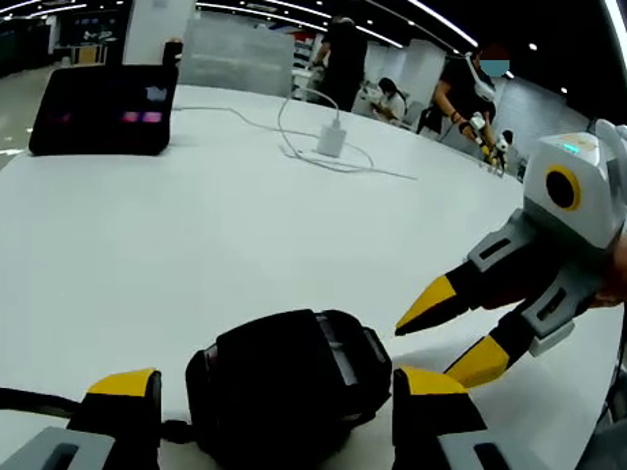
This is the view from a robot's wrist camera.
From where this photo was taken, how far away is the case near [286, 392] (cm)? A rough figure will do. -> 8 cm
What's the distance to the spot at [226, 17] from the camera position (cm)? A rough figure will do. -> 441 cm
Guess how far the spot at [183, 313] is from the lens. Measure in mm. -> 183 mm
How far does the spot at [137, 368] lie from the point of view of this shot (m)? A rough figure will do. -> 0.14 m
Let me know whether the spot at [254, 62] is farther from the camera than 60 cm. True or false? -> true
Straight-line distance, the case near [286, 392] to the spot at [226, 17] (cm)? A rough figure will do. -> 643 cm
